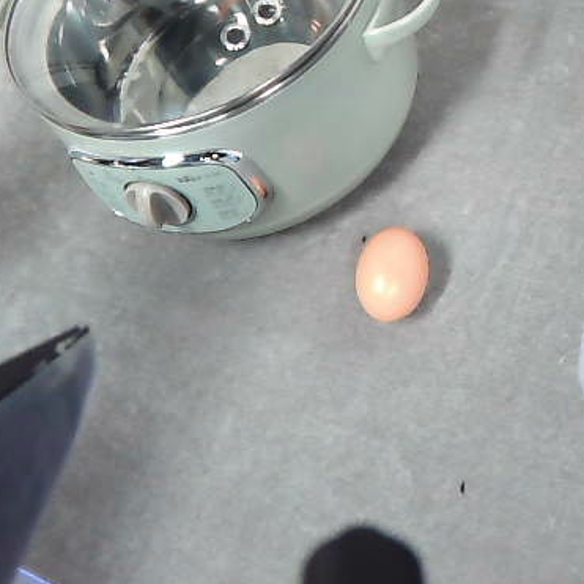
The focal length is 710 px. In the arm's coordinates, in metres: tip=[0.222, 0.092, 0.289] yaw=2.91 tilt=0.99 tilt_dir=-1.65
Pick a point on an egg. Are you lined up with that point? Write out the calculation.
Egg: pixel (392, 269)
Going straight down, the gripper lands at: (474, 567)
Error right in the image: about -0.029 m
Error up in the image: about 0.149 m
Image right, in the arm's axes = (cos(yaw), sin(yaw)) = (cos(2.91), sin(2.91)) = (-0.973, 0.230)
Image up, in the arm's axes = (-sin(yaw), cos(yaw)) = (-0.230, -0.973)
Move = error right * image right + error up * image up = -0.029 * (-0.973, 0.230) + 0.149 * (-0.230, -0.973) = (-0.006, -0.152) m
Target = tip + move = (0.222, 0.092) + (-0.006, -0.152) = (0.216, -0.060) m
Distance to move = sqrt((-0.006)^2 + (-0.152)^2) = 0.152 m
Lined up (within 0.02 m)? 0.152 >= 0.02, so no
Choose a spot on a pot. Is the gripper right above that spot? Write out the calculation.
Pot: pixel (221, 77)
Going straight down, the gripper lands at: (474, 567)
Error right in the image: about -0.156 m
Error up in the image: about 0.329 m
Image right, in the arm's axes = (cos(yaw), sin(yaw)) = (cos(2.91), sin(2.91)) = (-0.973, 0.230)
Image up, in the arm's axes = (-sin(yaw), cos(yaw)) = (-0.230, -0.973)
Move = error right * image right + error up * image up = -0.156 * (-0.973, 0.230) + 0.329 * (-0.230, -0.973) = (0.076, -0.356) m
Target = tip + move = (0.222, 0.092) + (0.076, -0.356) = (0.298, -0.264) m
Distance to move = sqrt(0.076^2 + (-0.356)^2) = 0.364 m
Lined up (within 0.02 m)? 0.364 >= 0.02, so no
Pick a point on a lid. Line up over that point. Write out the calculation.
Lid: pixel (137, 46)
Going straight down, the gripper lands at: (474, 567)
Error right in the image: about -0.198 m
Error up in the image: about 0.322 m
Image right, in the arm's axes = (cos(yaw), sin(yaw)) = (cos(2.91), sin(2.91)) = (-0.973, 0.230)
Image up, in the arm's axes = (-sin(yaw), cos(yaw)) = (-0.230, -0.973)
Move = error right * image right + error up * image up = -0.198 * (-0.973, 0.230) + 0.322 * (-0.230, -0.973) = (0.119, -0.359) m
Target = tip + move = (0.222, 0.092) + (0.119, -0.359) = (0.341, -0.267) m
Distance to move = sqrt(0.119^2 + (-0.359)^2) = 0.378 m
Already lined up (within 0.02 m)? 0.378 >= 0.02, so no
